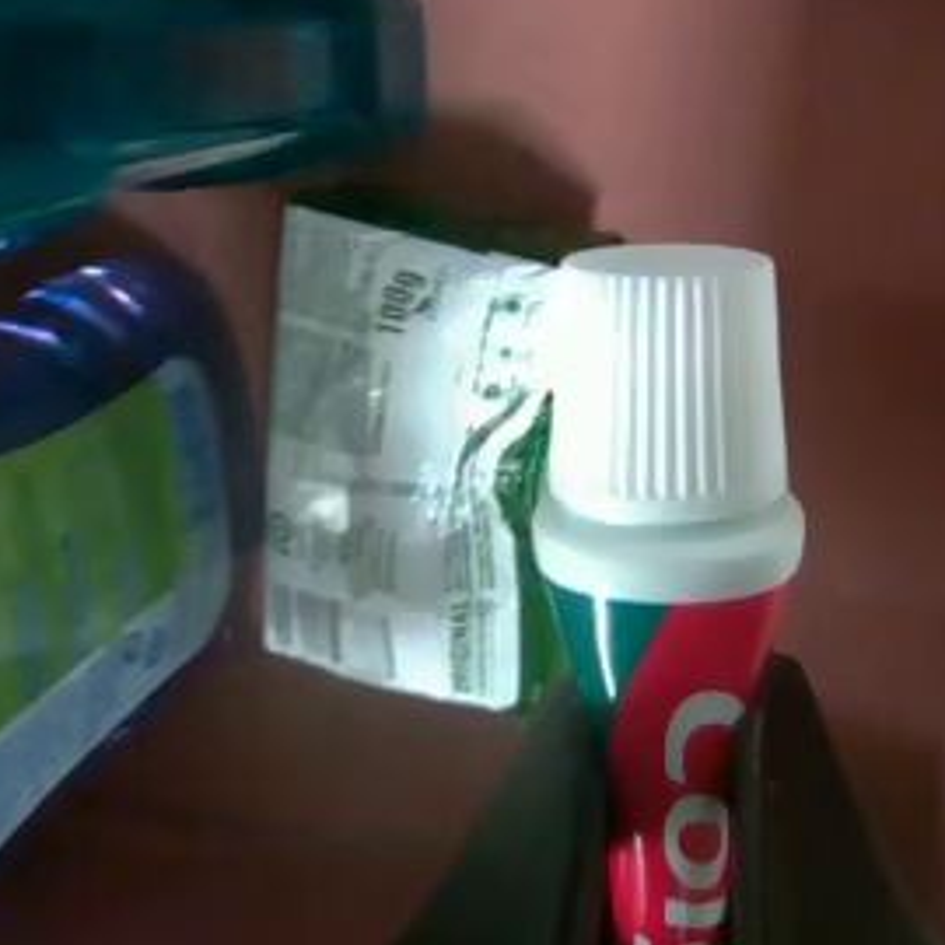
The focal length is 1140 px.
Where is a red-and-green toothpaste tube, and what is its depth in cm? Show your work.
Location: (670, 526)
Endpoints: (554, 596), (782, 596)
Span in pixels = 782 - 554 = 228 px
Real span ≈ 1.6 cm
Distance from the camera = focal length · real span / span in pixels = 1140 · 1.6 / 228 = 8.0 cm
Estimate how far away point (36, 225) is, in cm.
11.3
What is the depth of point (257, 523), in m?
0.224
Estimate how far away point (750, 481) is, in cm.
8.0
